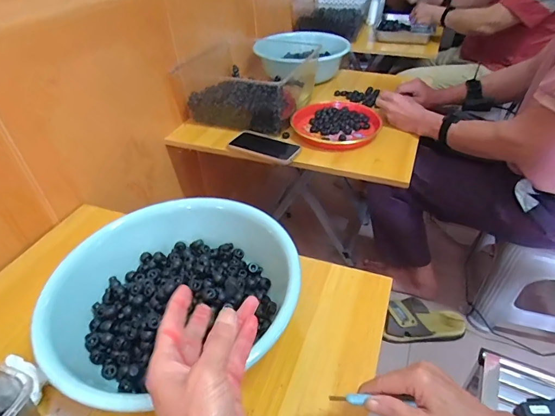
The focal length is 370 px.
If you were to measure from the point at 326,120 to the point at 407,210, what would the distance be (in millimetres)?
318

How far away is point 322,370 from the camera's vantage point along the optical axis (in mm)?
537

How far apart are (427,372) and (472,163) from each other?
59.1 centimetres

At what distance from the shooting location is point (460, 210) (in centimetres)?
87.6

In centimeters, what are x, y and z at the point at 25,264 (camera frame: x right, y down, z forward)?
(-46.2, 10.3, 69.6)

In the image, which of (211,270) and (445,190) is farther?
(445,190)

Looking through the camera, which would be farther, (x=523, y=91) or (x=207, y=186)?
(x=207, y=186)

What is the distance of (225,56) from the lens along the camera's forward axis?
112.4 cm

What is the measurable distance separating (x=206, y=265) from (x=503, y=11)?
4.112 ft

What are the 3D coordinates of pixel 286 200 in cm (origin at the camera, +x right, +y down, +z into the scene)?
(3.0, -2.5, 116.9)

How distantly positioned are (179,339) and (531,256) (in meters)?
0.88

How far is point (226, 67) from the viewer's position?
45.18 inches

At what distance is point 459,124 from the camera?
758 millimetres

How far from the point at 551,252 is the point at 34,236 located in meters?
1.07

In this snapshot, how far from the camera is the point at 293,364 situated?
529 mm

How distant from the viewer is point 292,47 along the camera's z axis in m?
1.10

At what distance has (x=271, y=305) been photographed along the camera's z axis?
19.26 inches

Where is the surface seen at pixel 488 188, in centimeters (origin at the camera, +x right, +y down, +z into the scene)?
(47.2, -4.3, 80.3)

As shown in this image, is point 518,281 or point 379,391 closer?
point 379,391

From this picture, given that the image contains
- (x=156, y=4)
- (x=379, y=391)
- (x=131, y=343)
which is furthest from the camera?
(x=156, y=4)

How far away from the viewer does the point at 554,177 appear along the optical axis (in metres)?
0.70

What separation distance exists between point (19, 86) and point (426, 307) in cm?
104.9

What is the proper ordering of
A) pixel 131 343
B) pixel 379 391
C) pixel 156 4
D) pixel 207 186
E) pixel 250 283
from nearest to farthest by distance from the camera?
pixel 379 391 < pixel 131 343 < pixel 250 283 < pixel 156 4 < pixel 207 186
